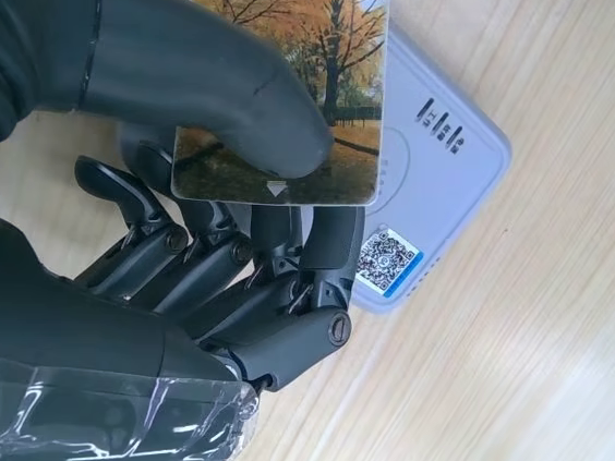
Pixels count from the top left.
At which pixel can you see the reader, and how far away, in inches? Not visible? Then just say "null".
(434, 168), 5in

